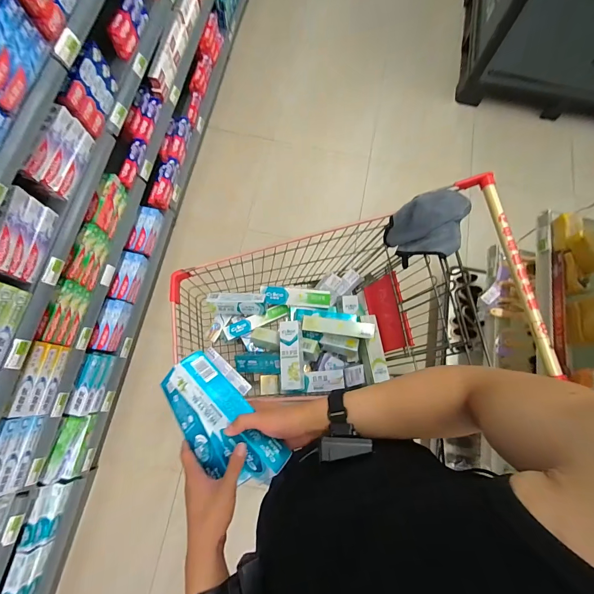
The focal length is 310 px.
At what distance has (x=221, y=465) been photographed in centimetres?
45.2

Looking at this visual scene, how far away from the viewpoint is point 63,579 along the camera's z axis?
1174 mm

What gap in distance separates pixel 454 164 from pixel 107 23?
1656 mm

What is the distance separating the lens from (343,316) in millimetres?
967

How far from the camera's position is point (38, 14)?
74.1 centimetres

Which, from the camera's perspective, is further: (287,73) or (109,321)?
(287,73)

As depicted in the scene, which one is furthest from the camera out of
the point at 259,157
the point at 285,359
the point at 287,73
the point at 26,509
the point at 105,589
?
the point at 287,73

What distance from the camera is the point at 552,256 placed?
88.8 cm

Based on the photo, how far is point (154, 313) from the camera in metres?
1.492

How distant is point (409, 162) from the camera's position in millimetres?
1830

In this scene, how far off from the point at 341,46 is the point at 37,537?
2.758m

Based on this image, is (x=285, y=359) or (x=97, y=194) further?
(x=97, y=194)

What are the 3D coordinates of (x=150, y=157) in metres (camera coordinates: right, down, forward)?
(-0.607, -0.579, 1.292)

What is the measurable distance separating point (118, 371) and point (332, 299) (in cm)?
91.9

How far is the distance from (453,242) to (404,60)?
5.698ft

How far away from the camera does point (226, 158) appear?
173.2cm

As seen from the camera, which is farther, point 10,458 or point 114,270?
point 114,270

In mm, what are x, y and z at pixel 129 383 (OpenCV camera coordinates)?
(-774, 401, 1441)

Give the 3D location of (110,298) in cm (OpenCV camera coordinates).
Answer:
(-72.2, 0.4, 120.8)

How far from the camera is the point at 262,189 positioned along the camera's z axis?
1720 millimetres

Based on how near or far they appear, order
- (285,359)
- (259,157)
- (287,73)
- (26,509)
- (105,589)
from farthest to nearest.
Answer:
(287,73) → (259,157) → (105,589) → (26,509) → (285,359)

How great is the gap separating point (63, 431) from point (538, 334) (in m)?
1.423

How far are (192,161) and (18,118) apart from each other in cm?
87.0
